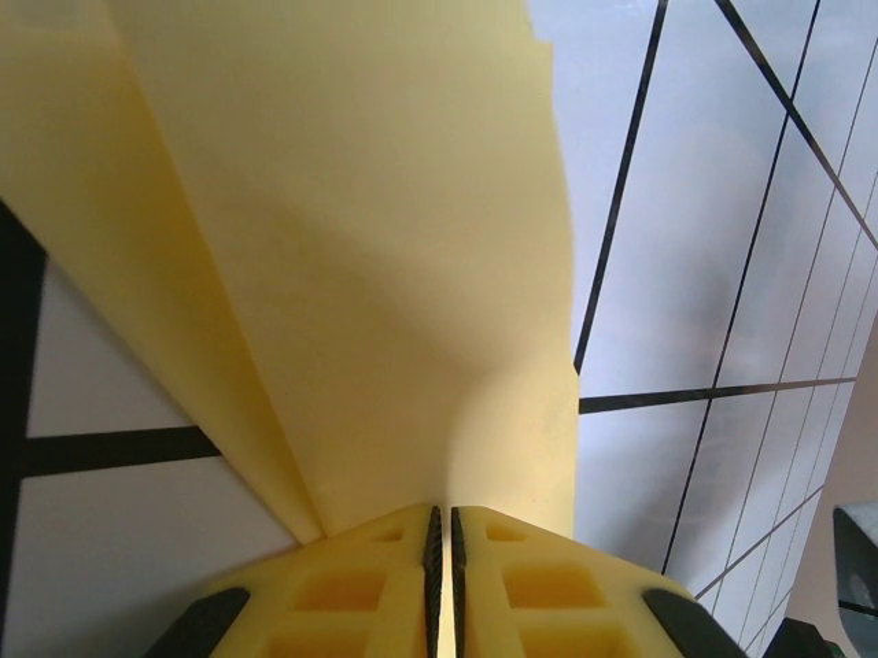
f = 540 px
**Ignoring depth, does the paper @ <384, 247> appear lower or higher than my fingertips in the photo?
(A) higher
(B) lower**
A

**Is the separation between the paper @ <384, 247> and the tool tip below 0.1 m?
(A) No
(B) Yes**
B

